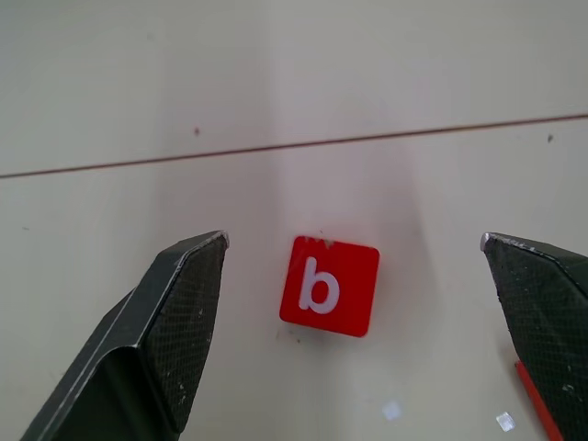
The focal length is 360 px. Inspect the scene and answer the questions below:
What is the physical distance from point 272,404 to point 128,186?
9.8 centimetres

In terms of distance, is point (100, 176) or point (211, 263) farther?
point (100, 176)

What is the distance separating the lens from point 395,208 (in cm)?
13.3

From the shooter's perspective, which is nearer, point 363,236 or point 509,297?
point 509,297

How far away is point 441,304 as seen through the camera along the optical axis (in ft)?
0.396

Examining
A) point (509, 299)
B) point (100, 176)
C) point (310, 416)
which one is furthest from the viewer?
point (100, 176)

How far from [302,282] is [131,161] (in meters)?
0.087

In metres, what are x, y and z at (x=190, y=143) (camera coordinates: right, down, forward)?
(-0.040, -0.031, 0.149)

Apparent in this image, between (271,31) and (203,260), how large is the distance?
0.397 feet

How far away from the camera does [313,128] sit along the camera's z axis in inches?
5.74

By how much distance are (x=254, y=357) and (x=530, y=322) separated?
0.256 feet

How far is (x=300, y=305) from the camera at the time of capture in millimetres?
121

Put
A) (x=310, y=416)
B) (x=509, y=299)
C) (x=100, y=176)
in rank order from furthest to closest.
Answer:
(x=100, y=176) > (x=310, y=416) > (x=509, y=299)

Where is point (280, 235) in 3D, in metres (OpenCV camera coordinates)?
(-0.003, 0.005, 0.131)

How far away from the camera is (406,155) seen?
0.139 meters

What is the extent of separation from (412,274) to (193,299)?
7.9cm

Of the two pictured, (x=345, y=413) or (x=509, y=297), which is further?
(x=345, y=413)

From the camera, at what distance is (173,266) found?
0.240 feet

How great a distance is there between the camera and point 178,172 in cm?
14.5

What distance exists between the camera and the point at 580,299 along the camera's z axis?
0.217 feet

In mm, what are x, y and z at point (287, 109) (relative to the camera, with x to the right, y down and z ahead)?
(-1, -46, 149)

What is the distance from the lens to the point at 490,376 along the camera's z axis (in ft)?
0.366

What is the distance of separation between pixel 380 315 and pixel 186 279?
7.4cm
